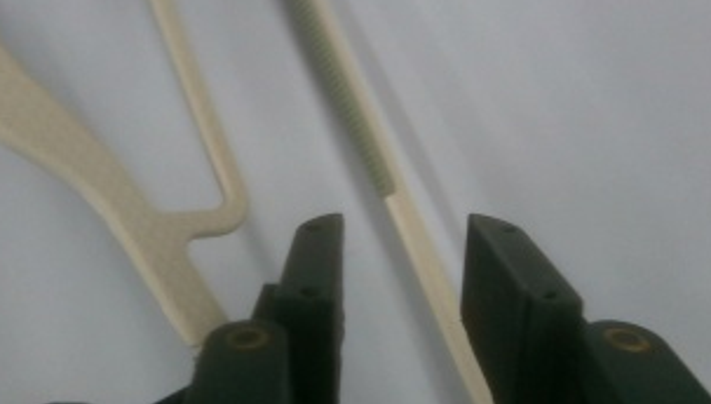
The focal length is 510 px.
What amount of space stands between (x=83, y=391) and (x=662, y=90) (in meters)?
0.239

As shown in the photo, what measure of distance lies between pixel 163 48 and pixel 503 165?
138 mm

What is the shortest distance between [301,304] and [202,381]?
18 millimetres

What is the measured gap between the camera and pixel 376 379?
0.179 metres

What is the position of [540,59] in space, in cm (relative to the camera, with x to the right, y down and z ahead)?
(6.7, -5.1, 18.5)

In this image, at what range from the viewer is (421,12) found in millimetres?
191

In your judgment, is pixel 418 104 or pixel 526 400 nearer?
pixel 526 400

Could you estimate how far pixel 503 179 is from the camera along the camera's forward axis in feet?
0.595

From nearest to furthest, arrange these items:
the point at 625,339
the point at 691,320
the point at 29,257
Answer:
the point at 625,339, the point at 691,320, the point at 29,257

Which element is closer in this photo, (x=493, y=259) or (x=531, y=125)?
(x=493, y=259)

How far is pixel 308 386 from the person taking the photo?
0.073 m

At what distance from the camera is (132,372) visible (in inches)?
7.43

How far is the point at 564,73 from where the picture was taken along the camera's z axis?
0.183m

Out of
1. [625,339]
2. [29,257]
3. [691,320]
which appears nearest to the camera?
[625,339]

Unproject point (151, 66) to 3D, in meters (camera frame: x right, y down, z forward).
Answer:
(-0.080, -0.053, 0.202)

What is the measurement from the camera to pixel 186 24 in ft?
0.663

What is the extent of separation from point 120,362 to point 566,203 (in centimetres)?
17.3

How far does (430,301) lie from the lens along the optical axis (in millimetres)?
180

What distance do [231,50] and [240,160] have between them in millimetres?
43

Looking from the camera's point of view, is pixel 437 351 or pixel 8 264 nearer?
pixel 437 351

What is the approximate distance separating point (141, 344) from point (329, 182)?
0.306 feet

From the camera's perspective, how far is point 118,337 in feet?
0.627

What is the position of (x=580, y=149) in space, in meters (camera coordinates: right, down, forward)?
(0.079, -0.018, 0.179)
